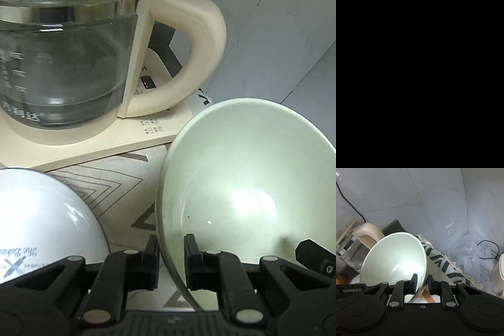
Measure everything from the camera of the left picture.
Operator: What's the camera's distance to the patterned cloth located at (x=113, y=186), in mm?
Robot: Approx. 257 millimeters.
Operator: What's the camera's distance to the surface at (x=310, y=27), in mm?
Robot: Approx. 509 millimeters.
Operator: What's the camera's distance to the surface at (x=2, y=302), in mm?
Robot: Approx. 55 millimeters.
Operator: What's the camera's distance to the white plate located at (x=11, y=225), in mm?
Robot: Approx. 203 millimeters.
Operator: What's the camera's distance to the pale green bowl located at (x=260, y=186), in mm?
Robot: Approx. 203 millimeters.
Operator: What's the camera's distance to the surface at (x=140, y=201), in mm?
Robot: Approx. 259 millimeters.
